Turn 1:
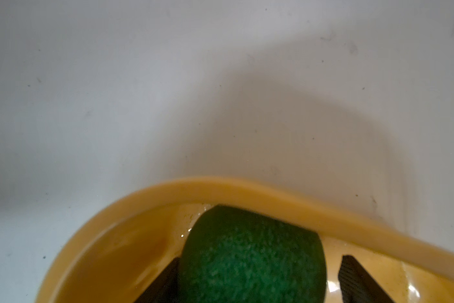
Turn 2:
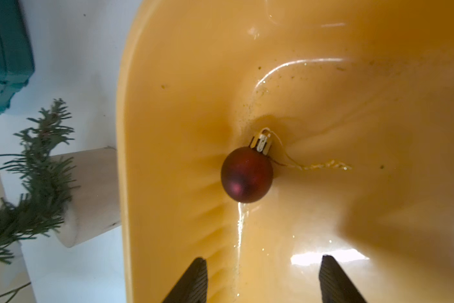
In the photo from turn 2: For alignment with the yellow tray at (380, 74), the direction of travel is right.
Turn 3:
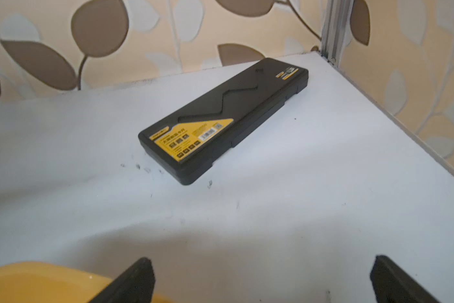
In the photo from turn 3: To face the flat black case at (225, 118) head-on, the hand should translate 4.2 cm to the left and 0.0 cm up.
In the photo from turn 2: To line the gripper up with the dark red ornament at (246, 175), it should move 0.7 cm to the left and 2.8 cm up.
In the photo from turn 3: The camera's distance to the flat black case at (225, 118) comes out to 26.0 cm.
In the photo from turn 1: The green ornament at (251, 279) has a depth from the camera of 7.5 cm.
